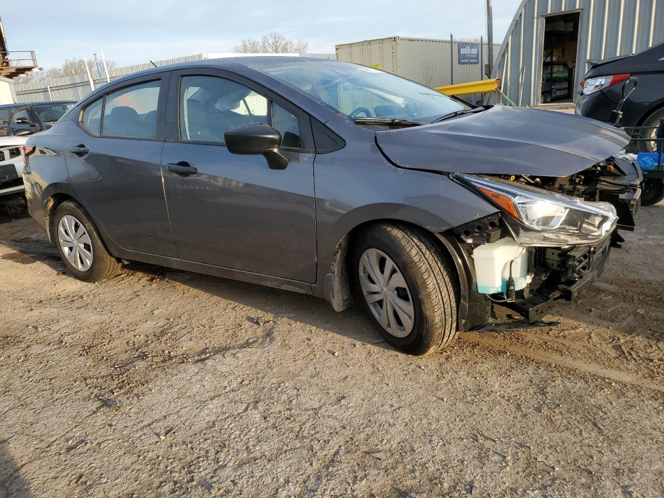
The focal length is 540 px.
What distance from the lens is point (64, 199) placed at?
4715mm

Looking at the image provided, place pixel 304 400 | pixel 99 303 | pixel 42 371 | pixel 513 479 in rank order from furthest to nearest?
1. pixel 99 303
2. pixel 42 371
3. pixel 304 400
4. pixel 513 479

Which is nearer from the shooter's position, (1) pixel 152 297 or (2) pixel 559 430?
(2) pixel 559 430

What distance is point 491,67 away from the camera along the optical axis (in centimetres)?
1945

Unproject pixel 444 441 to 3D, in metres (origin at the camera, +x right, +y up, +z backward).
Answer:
(0.49, -0.84, -2.33)

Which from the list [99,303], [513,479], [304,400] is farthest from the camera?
[99,303]

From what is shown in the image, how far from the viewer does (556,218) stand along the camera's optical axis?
2.57 m

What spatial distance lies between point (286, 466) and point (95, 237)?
3.01 metres

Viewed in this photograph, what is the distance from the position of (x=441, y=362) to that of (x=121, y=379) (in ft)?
5.96

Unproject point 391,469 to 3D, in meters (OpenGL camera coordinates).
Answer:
(0.24, -0.90, -2.19)

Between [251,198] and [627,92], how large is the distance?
4.96 m

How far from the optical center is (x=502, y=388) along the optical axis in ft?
8.85

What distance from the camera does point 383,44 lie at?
21594 millimetres

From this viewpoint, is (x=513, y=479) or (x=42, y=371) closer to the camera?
(x=513, y=479)

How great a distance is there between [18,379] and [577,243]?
125 inches

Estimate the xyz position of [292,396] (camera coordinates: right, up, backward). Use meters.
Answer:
(-0.20, -0.76, -2.76)

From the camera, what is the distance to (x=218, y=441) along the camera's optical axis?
2445 mm

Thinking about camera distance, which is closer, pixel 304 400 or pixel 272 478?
pixel 272 478

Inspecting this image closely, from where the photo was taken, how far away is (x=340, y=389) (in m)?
2.79

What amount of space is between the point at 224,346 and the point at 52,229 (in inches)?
99.2

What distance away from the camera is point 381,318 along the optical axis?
3.12m

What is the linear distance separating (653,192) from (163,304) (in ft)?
16.7

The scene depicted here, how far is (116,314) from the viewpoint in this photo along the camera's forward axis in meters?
4.04
